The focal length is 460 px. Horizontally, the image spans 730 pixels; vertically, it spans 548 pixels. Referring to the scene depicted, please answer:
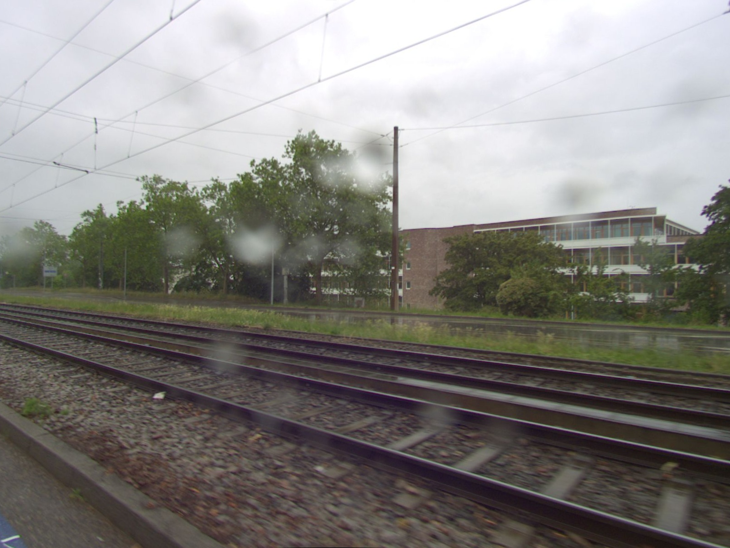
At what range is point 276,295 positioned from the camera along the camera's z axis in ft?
137

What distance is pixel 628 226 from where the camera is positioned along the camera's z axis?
72442mm

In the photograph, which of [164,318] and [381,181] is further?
[381,181]

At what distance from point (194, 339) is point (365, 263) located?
27.9 m

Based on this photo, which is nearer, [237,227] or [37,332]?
[37,332]

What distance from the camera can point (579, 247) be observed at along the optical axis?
250 feet

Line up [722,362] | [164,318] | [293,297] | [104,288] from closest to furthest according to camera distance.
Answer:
[722,362] → [164,318] → [293,297] → [104,288]

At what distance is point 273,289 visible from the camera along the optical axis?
42067 mm

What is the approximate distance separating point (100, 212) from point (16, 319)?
47700mm

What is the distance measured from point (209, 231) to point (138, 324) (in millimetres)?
28985

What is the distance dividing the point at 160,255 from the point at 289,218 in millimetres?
16846

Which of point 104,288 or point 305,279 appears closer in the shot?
point 305,279

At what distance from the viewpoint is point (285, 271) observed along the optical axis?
4341cm

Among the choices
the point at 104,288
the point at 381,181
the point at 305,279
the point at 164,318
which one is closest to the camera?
the point at 164,318

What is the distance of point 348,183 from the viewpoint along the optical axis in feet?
115

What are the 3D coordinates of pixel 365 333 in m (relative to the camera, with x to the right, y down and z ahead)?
(0.00, 1.47, 11.73)

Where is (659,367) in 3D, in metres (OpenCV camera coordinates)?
(4.66, 1.45, 7.60)

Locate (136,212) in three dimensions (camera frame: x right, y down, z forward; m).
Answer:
(-30.38, -7.94, 58.53)

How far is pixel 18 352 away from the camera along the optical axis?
29.5ft

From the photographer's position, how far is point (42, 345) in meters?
10.2

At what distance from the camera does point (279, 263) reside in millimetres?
43888

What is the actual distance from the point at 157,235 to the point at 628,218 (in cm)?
6642

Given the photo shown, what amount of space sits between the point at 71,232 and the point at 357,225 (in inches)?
2147
